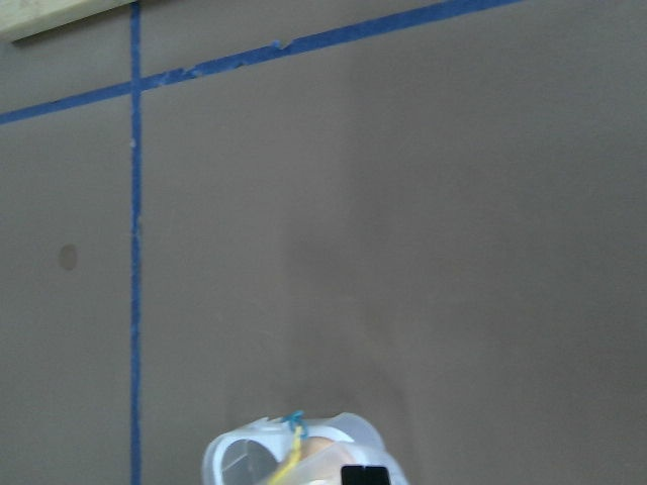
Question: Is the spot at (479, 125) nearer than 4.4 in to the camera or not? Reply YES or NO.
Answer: NO

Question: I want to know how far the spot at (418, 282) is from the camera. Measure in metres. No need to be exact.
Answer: approximately 0.26 m

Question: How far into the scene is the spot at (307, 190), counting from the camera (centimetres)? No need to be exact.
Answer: approximately 29 cm

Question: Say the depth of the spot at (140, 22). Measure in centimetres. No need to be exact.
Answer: approximately 36 cm

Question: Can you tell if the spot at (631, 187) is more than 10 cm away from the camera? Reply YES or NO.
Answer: YES

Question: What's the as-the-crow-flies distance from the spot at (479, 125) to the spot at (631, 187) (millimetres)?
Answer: approximately 78 mm

